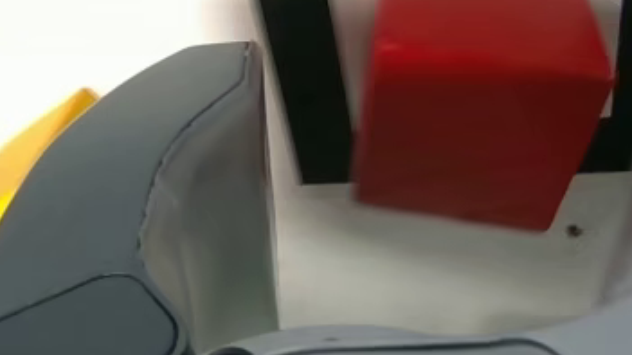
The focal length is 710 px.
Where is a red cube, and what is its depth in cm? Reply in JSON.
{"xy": [481, 83], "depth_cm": 12.0}
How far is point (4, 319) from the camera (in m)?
0.07
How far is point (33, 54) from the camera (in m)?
0.19
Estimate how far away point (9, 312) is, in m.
0.07
